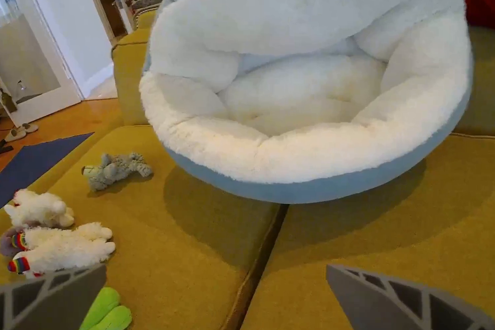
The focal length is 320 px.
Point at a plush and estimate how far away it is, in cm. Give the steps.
Position in the image: (114, 167)
Endpoints: (86, 176), (144, 160)
Apparent size = sqrt((144 - 86)^2 + (176 - 160)^2) = 60 px
Real size ≈ 12.2 cm
Distance from the camera = focal length * real size / apparent size = 320 * 12.2 / 60 = 65.1 cm
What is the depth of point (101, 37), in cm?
371.4
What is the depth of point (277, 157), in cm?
41.2
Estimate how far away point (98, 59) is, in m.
3.705
